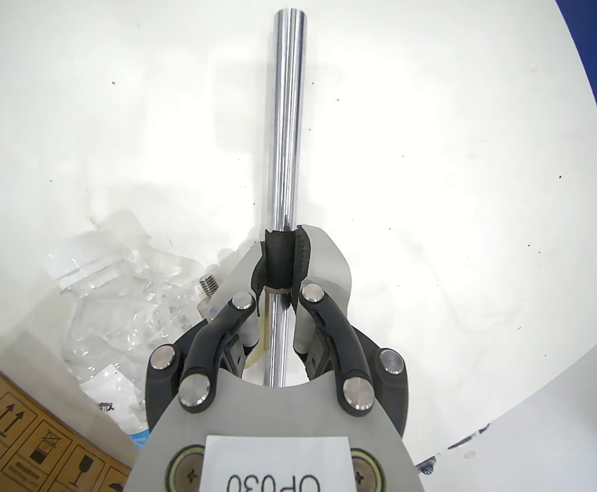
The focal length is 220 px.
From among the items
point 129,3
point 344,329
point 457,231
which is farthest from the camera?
point 457,231

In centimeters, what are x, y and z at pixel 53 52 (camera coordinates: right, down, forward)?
(-12.2, -10.0, 10.6)

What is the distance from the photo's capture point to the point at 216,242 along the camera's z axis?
137 mm

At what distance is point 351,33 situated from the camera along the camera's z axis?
0.353ft

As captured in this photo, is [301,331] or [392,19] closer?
[301,331]

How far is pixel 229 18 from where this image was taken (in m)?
0.105

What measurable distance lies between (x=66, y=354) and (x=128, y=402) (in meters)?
0.039

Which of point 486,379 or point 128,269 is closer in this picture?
point 128,269

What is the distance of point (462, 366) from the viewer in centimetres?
17.1

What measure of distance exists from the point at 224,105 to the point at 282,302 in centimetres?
10.9

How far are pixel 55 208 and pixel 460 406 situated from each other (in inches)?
13.71

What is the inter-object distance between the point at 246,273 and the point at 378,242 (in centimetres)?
8.9

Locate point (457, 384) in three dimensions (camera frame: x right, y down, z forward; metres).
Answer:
(0.150, 0.125, 0.176)

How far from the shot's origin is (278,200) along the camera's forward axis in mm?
122

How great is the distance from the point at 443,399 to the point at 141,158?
29.4 cm

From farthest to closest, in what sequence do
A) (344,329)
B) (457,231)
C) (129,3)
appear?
(457,231) > (129,3) > (344,329)

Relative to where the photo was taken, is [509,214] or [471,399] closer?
[509,214]

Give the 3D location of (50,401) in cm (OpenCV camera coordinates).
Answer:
(-19.7, 13.9, 17.3)

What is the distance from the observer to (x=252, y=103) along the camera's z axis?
4.59 inches

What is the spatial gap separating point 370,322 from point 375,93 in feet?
0.475

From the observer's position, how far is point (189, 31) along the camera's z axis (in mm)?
106

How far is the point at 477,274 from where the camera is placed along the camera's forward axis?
14.7 cm

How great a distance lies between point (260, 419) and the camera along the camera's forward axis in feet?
0.198
